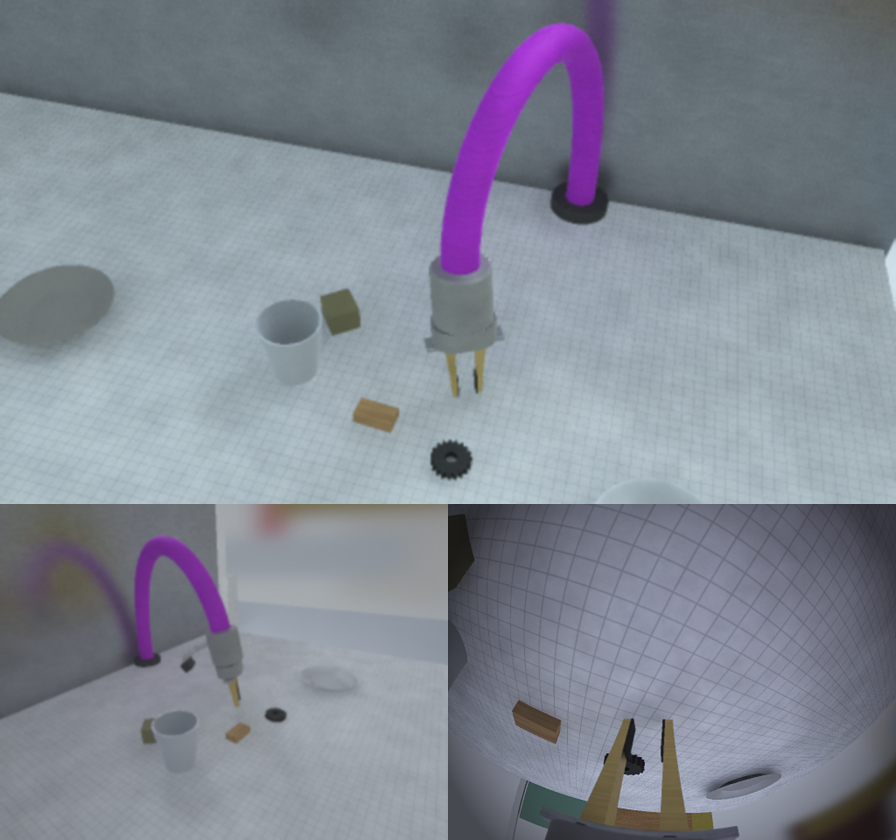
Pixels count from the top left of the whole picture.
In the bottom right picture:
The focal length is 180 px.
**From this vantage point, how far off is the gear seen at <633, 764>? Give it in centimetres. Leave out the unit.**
17.3

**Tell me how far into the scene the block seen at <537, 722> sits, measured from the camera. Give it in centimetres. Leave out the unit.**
12.6

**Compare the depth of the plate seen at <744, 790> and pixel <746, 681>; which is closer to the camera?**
pixel <746, 681>

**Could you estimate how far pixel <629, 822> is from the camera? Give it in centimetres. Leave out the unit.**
110.3

